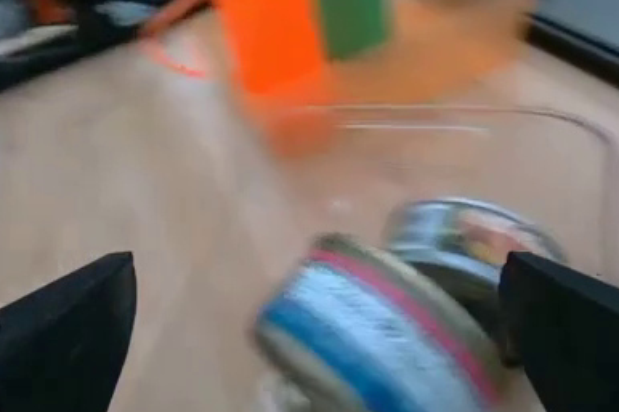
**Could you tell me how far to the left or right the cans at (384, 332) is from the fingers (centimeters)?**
2.4 centimeters to the right

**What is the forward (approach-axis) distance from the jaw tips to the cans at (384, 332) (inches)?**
1.3 inches

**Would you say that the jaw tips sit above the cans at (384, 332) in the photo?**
yes

